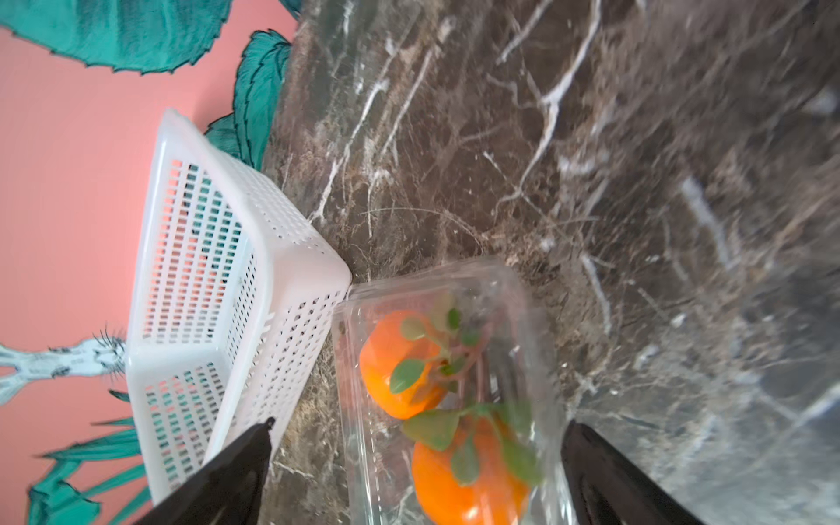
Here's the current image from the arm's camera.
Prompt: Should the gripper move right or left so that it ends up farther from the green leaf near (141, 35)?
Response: right

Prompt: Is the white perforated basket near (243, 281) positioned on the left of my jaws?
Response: yes

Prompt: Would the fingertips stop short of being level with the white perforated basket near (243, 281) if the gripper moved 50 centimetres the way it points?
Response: no

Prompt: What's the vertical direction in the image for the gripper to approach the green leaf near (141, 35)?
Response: up

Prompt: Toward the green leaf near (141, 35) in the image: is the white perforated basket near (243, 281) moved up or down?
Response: up

